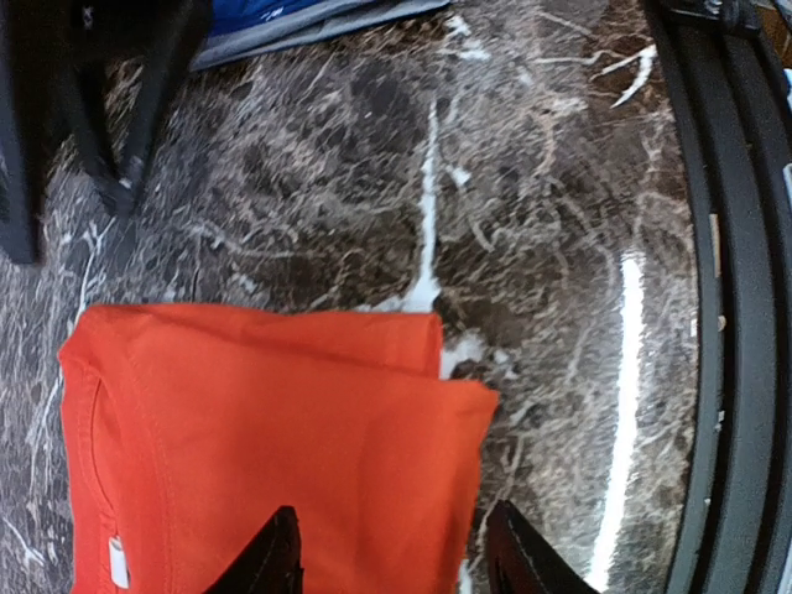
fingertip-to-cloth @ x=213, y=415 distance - 9cm
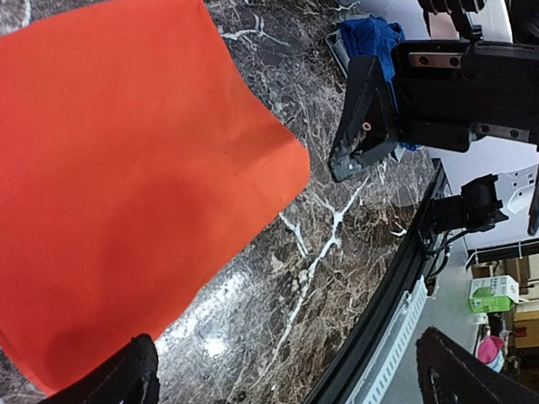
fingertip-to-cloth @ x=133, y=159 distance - 13cm
